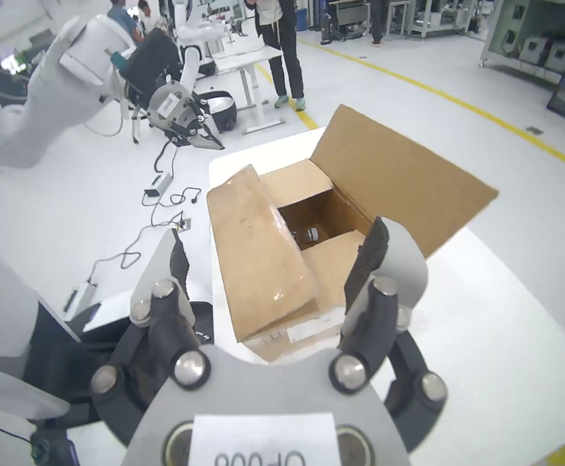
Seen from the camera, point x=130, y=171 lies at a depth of 2.000 metres.
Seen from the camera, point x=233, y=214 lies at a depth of 0.372 metres.
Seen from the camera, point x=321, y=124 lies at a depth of 2.084 metres.
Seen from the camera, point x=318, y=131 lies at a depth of 0.837 metres.
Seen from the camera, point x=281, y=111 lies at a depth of 2.436 metres.
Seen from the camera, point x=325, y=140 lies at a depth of 0.419 metres.
